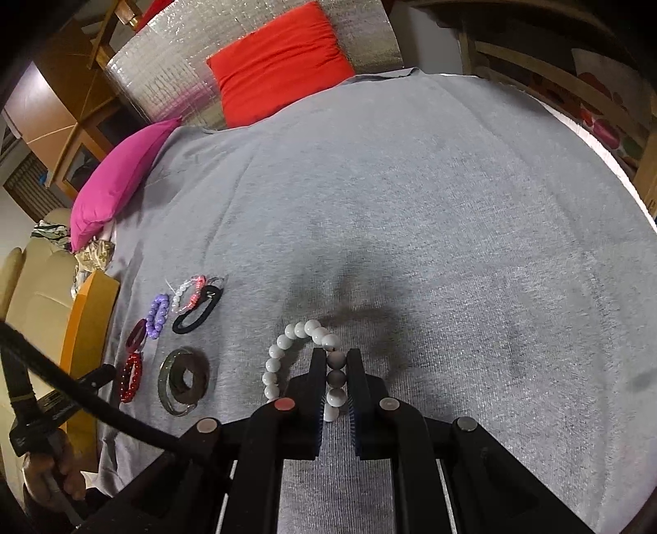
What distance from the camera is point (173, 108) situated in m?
0.631

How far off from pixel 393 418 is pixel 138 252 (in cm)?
50.1

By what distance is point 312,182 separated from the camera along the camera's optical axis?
0.775ft

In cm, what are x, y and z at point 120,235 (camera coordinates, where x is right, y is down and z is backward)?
(-57.6, -14.5, -48.7)

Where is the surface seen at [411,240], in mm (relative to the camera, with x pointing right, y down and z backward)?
(54, -33, -166)

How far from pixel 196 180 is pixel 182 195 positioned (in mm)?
40

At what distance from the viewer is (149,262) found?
327 mm

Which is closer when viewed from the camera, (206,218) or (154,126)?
(206,218)

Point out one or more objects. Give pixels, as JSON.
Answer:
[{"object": "red cushion", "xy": [283, 61]}, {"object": "pink cushion", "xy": [119, 176]}, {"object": "white bead bracelet", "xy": [285, 344]}]

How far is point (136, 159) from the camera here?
0.412 meters

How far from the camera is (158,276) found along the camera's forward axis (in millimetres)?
287

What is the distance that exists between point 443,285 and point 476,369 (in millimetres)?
55

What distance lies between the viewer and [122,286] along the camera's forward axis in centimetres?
31.6

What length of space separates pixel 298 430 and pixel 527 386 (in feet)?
0.385

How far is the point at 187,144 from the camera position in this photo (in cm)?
48.7

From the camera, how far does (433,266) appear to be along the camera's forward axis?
152mm

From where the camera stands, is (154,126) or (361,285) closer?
(361,285)

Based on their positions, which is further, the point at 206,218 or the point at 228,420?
the point at 206,218
